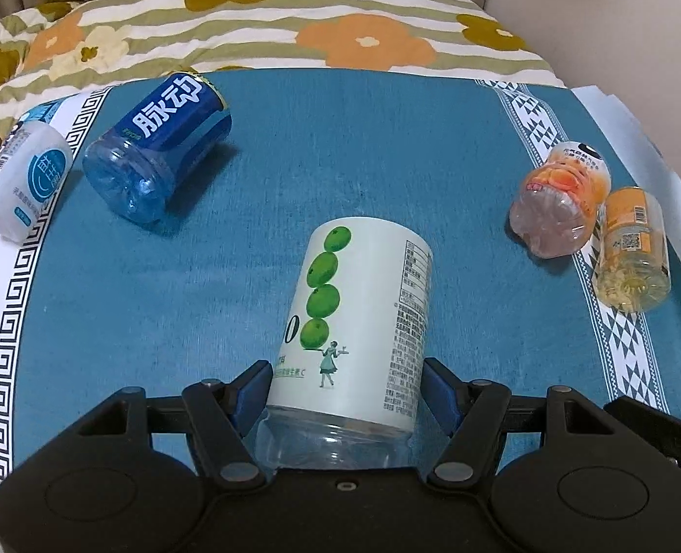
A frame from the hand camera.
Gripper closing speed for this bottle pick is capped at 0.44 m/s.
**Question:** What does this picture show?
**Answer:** A gripper's view of several drink bottles lying on a blue cloth, with one between the jaws.

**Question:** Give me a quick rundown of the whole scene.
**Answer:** A black gripper is at the bottom of the view, with a white-labelled bottle showing green fruits between its jaws. Other bottles lie on a blue cloth with patterned white borders, two on the left and two on the right. A striped floral fabric is behind the cloth.

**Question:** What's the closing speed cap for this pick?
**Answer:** The closing speed is capped at 0.44 m/s.

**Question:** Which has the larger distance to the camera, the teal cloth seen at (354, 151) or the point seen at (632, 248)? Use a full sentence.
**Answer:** Seen from the camera, of the teal cloth seen at (354, 151) and the point seen at (632, 248) the further one is the teal cloth.

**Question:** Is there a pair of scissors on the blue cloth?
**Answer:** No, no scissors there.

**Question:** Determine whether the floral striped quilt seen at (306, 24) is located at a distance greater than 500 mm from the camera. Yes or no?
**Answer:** Yes.

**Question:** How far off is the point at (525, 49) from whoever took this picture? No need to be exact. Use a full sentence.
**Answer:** From where the picture was taken, the point at (525, 49) is about 706 mm away.

